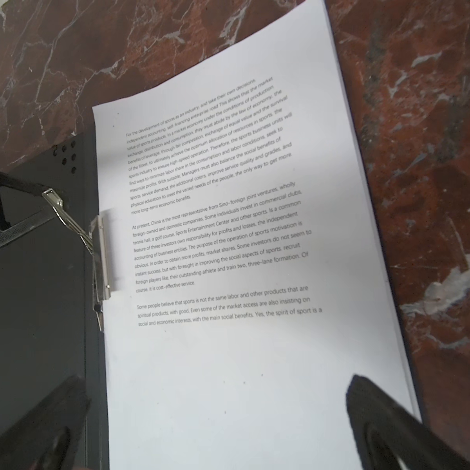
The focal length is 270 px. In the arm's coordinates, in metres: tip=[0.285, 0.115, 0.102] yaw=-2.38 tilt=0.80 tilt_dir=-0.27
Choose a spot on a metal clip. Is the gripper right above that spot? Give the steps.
Metal clip: at (49, 194)
Spot straight below the gripper: (276, 343)
Gap right in the picture ≈ -0.169 m
Gap up in the picture ≈ 0.106 m
Picture right, in the arm's axes = (cos(yaw), sin(yaw)) = (cos(-2.38), sin(-2.38)) = (-0.724, -0.690)
Picture up, in the arm's axes = (-sin(yaw), cos(yaw)) = (0.690, -0.724)
Move = gap right × picture right + gap up × picture up = -0.169 × (-0.724, -0.690) + 0.106 × (0.690, -0.724) = (0.195, 0.040) m
New position = tip + move = (0.285, 0.115) + (0.195, 0.040) = (0.480, 0.155) m
Length of the move = √(0.195² + 0.040²) = 0.199 m
Lined up (within 0.02 m)? 0.199 ≥ 0.02, so no
